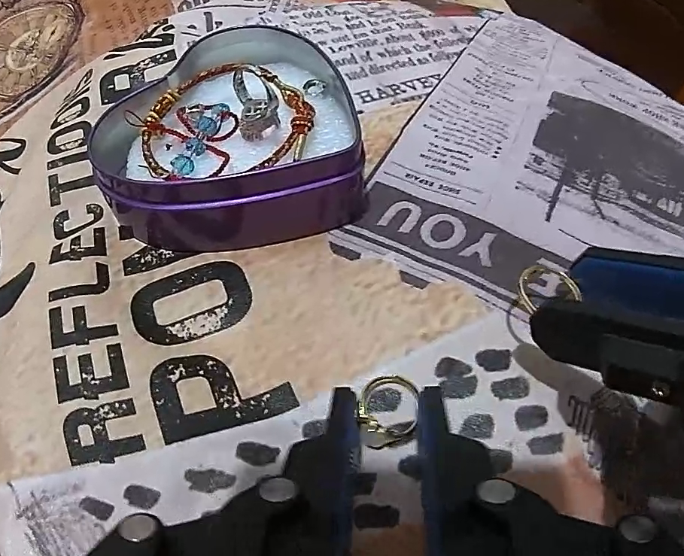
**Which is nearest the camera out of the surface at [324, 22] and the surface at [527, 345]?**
The surface at [527, 345].

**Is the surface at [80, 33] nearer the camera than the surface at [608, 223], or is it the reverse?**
The surface at [608, 223].

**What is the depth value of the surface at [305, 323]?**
About 14.5 cm.

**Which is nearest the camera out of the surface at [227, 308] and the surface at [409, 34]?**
The surface at [227, 308].

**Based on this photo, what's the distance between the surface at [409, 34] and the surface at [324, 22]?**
About 4.9 cm.

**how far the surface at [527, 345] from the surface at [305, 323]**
About 7.0 cm.

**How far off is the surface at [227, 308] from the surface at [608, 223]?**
About 14.6 cm.

